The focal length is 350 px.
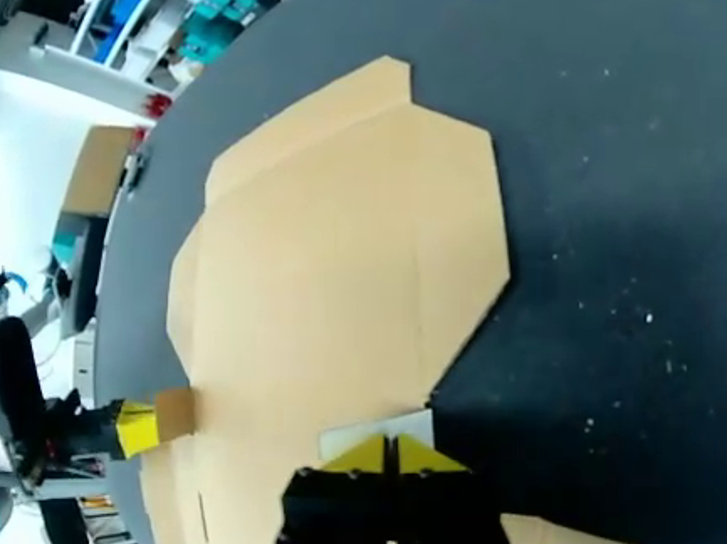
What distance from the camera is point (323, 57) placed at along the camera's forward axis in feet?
0.727

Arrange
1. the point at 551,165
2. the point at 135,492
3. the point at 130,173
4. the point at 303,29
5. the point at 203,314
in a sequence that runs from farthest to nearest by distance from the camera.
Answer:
the point at 130,173 > the point at 135,492 > the point at 303,29 > the point at 203,314 > the point at 551,165

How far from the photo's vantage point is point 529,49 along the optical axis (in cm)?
12.6

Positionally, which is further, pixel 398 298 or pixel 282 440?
pixel 282 440

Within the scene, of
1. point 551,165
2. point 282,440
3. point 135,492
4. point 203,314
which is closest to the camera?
point 551,165

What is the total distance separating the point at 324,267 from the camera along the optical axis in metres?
0.168

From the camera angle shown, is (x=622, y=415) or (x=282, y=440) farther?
(x=282, y=440)

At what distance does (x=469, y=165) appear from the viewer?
131mm

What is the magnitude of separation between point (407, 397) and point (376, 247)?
0.209 feet

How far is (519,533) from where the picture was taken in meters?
0.088

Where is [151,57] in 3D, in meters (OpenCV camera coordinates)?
(-1.847, -1.874, 2.213)

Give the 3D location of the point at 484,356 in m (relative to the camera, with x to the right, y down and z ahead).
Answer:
(0.042, 0.029, 0.114)

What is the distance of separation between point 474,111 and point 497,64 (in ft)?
0.098

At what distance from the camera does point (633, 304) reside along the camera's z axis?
8.6cm

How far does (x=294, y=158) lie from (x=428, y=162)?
9.5cm

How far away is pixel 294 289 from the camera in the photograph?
178 millimetres

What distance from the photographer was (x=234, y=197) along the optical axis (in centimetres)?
24.2

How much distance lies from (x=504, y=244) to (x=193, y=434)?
24.4 centimetres

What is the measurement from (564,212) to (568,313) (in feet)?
0.115

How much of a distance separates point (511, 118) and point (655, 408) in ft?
0.396

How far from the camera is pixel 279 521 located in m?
0.156

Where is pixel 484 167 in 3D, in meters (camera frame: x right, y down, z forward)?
(0.046, -0.042, 0.127)

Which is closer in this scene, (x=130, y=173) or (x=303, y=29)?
(x=303, y=29)
